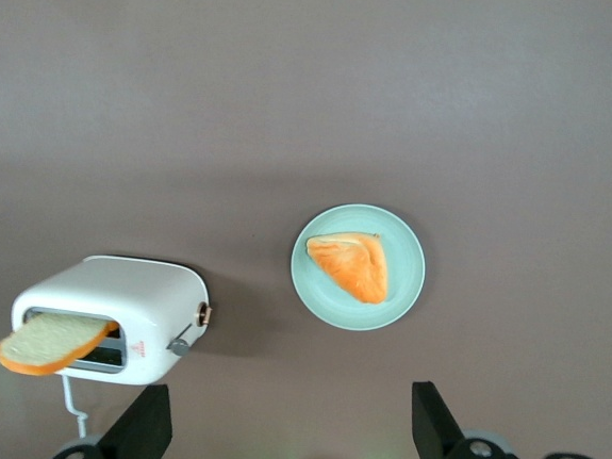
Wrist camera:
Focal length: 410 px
For the surface at (11, 443) and the plate at (408, 290), whose distance to the camera is larger? the surface at (11, 443)
Can you see whether the surface at (475, 384) or the toaster at (125, 308) is farther from the camera? the surface at (475, 384)
Depth estimate for the surface at (113, 351), please. Answer in cm. approximately 58.1 centimetres
From the camera's point of view, which is nearer: the surface at (525, 327) or the surface at (250, 384)? the surface at (525, 327)
Kindly provide the distance between the toaster at (125, 308) and the surface at (475, 384). Answer in cm. approximately 54.2 centimetres
Work out how far the surface at (408, 293) is from the camera's viewpoint. Answer in cm. approximately 61.6 centimetres
Checking: how far is the surface at (520, 108) from my camera right now, in cm? approximately 54.3 centimetres
Taking depth into account, what's the distance between the surface at (11, 443) and the plate at (408, 290), in cm? approximately 85.8 centimetres
